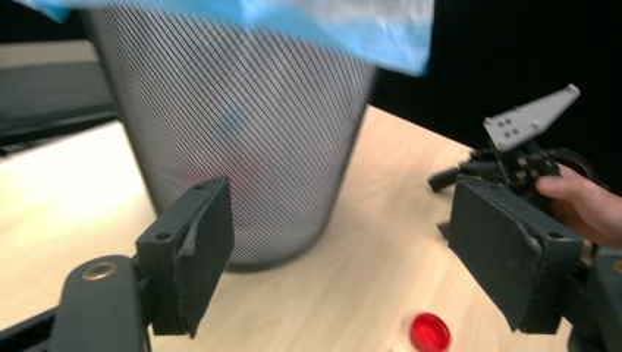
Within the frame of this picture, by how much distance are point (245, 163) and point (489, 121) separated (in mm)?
270

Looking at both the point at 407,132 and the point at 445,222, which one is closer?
the point at 445,222

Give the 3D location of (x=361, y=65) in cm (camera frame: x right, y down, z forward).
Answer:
(3.2, -7.2, 20.5)

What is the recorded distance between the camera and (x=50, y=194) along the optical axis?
33.1cm

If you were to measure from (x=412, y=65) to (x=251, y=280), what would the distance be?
223 millimetres

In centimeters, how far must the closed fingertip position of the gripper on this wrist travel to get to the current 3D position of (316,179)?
13.8

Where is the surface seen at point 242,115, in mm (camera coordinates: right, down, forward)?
(-40, -36, 188)

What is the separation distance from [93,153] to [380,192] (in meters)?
0.362

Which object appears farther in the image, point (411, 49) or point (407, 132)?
point (407, 132)

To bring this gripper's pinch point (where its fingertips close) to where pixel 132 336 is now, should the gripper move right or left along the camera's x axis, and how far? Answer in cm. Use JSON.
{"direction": "left", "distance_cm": 3.7}

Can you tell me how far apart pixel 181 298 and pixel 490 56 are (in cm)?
118.7

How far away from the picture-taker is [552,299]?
0.069 m

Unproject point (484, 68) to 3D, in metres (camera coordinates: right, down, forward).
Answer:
(0.565, -0.352, 1.029)

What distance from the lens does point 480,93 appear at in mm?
1063

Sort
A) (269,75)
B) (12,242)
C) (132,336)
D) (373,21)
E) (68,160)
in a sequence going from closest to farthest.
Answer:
(132,336), (373,21), (269,75), (12,242), (68,160)

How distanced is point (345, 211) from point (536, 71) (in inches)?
36.90

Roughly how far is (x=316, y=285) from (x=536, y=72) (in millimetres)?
1036

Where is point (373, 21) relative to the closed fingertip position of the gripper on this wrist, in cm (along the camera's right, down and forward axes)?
(2.1, -8.3, 4.1)

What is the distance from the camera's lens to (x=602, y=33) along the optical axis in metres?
0.850

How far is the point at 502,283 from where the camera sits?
0.078m

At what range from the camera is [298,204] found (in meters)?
0.260

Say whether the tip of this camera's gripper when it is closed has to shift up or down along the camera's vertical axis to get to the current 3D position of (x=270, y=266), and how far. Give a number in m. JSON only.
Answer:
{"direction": "down", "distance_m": 0.077}

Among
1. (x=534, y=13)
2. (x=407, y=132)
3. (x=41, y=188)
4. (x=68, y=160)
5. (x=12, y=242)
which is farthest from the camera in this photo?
(x=534, y=13)

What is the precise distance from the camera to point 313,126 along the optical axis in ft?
0.692

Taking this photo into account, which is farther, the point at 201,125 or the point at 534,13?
the point at 534,13

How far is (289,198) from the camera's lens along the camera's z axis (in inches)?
9.79

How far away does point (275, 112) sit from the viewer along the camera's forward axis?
0.191m
